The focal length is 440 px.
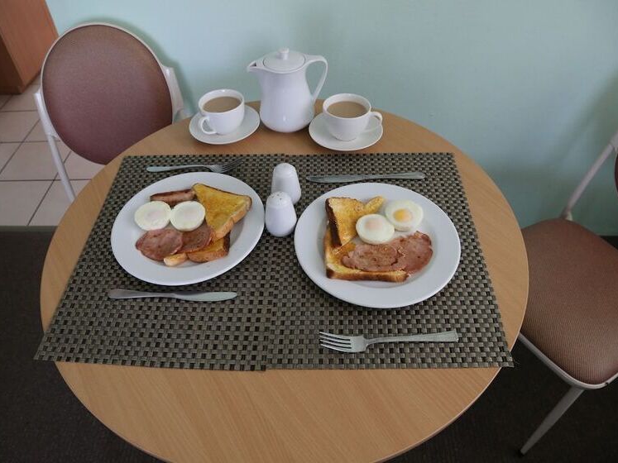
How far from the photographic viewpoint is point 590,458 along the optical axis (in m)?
1.29

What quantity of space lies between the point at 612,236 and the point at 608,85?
711mm

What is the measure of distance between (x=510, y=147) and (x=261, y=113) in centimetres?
95

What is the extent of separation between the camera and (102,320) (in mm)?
753

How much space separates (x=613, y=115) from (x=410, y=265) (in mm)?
1086

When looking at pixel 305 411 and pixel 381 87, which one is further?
pixel 381 87

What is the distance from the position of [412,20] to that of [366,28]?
132 millimetres

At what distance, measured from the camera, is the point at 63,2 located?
134 centimetres

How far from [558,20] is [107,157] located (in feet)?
4.69

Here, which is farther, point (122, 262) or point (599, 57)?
point (599, 57)

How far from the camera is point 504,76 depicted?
1.40 metres

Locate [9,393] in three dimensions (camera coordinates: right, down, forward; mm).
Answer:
(-1008, 545, 1469)

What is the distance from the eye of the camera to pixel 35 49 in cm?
286

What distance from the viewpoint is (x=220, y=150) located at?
1.09m

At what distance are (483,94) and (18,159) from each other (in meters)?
2.32

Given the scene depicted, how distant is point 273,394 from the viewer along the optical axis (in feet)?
2.20

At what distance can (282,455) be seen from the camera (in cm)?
62

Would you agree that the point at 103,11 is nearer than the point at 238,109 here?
No

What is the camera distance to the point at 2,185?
7.30 feet

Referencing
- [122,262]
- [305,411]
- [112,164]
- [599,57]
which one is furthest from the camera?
[599,57]

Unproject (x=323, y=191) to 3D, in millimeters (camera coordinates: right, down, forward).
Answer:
(32, -87, 965)

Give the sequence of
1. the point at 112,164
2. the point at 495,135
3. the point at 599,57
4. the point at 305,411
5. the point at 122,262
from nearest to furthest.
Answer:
the point at 305,411, the point at 122,262, the point at 112,164, the point at 599,57, the point at 495,135

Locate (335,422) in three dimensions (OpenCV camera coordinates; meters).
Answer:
(0.04, 0.28, 0.64)
